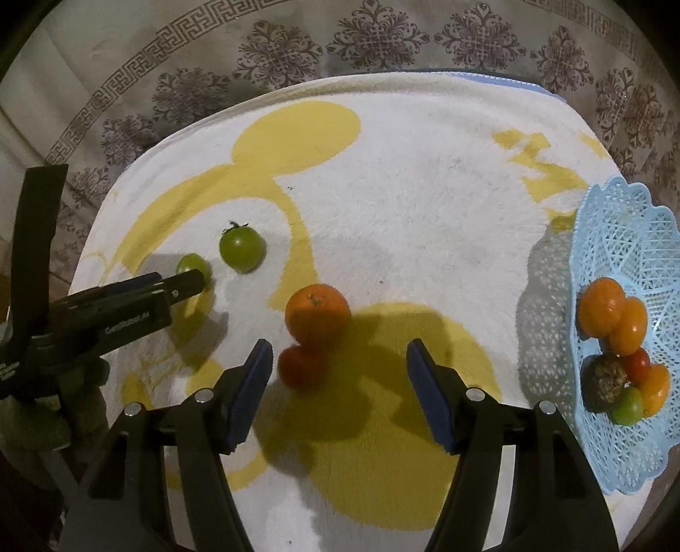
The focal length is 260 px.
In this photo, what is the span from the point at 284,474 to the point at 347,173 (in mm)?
237

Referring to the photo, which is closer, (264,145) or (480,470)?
(480,470)

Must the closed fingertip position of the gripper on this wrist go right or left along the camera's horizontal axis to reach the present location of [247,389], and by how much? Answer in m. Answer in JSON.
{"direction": "left", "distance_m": 0.034}

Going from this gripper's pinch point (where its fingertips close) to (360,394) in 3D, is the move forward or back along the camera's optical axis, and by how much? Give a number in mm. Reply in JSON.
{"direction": "forward", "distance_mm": 20}

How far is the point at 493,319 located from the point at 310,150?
0.215m

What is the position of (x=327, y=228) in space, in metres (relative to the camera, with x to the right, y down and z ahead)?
(-0.007, -0.037, 0.195)

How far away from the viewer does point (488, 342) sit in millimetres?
138

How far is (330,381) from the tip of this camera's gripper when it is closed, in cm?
4.0

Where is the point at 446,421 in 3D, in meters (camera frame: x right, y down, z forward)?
(0.035, 0.045, 0.069)

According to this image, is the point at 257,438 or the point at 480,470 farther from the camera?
the point at 257,438

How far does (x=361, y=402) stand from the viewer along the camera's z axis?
14.7 cm

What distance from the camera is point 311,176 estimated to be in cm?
21.7

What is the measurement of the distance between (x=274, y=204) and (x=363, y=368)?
15.2 cm

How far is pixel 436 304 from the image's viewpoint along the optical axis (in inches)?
6.16

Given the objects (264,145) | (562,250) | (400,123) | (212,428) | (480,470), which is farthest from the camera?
(264,145)

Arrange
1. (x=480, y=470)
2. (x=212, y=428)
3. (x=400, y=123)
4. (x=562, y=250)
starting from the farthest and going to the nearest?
(x=400, y=123)
(x=562, y=250)
(x=212, y=428)
(x=480, y=470)

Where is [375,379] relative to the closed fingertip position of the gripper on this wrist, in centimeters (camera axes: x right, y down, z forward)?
(2.3, 2.6, 2.1)

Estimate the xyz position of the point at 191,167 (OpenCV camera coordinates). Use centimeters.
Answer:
(-18.5, -14.1, 27.3)

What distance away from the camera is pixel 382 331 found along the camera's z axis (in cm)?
16.0

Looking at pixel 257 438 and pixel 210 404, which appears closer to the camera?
pixel 210 404

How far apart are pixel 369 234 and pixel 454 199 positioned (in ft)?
0.232

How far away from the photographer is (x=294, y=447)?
0.145m

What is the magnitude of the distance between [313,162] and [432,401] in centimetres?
21.4

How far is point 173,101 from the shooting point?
315mm

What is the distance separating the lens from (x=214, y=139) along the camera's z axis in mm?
287

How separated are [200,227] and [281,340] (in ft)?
0.473

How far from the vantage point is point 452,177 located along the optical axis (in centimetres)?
18.3
